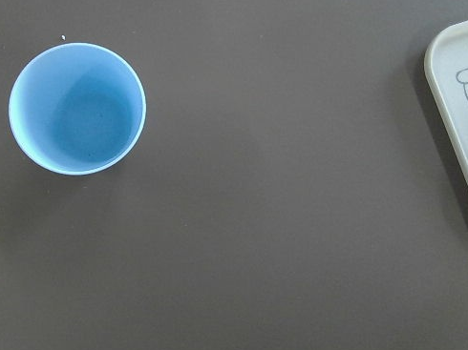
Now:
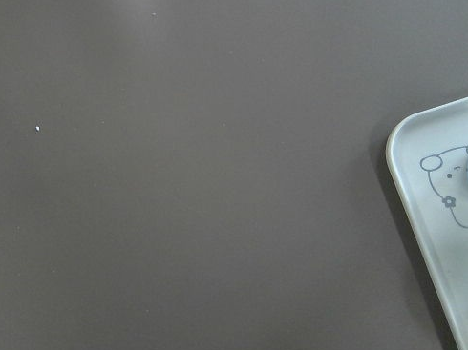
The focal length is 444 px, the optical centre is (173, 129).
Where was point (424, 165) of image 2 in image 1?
[460, 78]
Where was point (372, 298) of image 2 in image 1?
[410, 209]
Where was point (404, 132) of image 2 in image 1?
[442, 43]
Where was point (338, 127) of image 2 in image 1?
[376, 39]
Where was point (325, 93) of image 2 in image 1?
[362, 5]
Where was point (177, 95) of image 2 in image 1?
[211, 4]
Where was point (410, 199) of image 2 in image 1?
[448, 110]
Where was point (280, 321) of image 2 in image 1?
[321, 233]
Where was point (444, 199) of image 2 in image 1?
out of view
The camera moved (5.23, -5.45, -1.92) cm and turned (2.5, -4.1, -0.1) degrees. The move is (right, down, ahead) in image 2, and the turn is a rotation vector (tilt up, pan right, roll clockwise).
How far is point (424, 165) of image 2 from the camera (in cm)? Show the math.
Match in image 1: (460, 78)
Lens distortion: small
Without the rotation = (460, 78) rotated by (-2.5, 4.1, 0.1) degrees = (506, 96)
Disparity in x = 506 - 424 = 82 px
Pixels from centre = 506 - 173 = 333 px
Depth = (focal length * move right - pixels from centre * move ahead) / disparity = (444 * 5.23 - 333 * (-1.92)) / 82 = (2322.12 - (-639.36)) / 82 = 2961.48 / 82 = 36.1 cm
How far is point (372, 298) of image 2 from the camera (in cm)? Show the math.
Match in image 1: (410, 209)
Lens distortion: small
Without the rotation = (410, 209) rotated by (-2.5, 4.1, 0.1) degrees = (455, 234)
Disparity in x = 455 - 372 = 83 px
Pixels from centre = 455 - 173 = 282 px
Depth = (focal length * move right - pixels from centre * move ahead) / disparity = (444 * 5.23 - 282 * (-1.92)) / 83 = (2322.12 - (-541.44)) / 83 = 2863.56 / 83 = 34.5 cm
